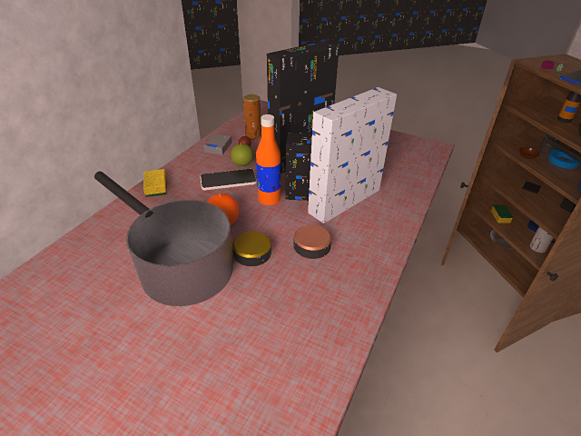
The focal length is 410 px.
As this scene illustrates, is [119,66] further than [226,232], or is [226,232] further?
[119,66]

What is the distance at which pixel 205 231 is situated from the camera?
93.2cm

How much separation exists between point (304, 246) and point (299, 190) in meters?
0.215

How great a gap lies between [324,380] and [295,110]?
0.688 metres

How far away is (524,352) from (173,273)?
4.818 ft

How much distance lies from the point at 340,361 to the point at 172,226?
1.529ft

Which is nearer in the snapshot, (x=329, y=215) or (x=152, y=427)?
(x=152, y=427)

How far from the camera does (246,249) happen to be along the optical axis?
886mm

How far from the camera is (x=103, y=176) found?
2.969 feet

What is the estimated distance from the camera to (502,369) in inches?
60.62

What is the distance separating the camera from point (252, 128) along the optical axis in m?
1.313

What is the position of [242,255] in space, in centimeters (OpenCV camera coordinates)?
(-10.2, 8.0, 87.5)

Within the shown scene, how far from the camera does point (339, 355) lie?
2.389 feet

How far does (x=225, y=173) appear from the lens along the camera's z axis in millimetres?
1164

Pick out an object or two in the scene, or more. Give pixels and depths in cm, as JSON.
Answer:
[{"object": "bottle", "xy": [268, 163], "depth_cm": 98.9}, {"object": "phone", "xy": [228, 179], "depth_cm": 114.2}, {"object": "box", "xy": [300, 88], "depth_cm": 106.1}, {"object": "sponge", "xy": [154, 183], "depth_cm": 108.5}]

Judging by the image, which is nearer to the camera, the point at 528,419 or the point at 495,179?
the point at 528,419

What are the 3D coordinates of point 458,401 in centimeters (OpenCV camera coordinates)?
(59.1, 64.5, 143.9)

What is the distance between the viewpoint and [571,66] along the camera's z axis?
5.130ft
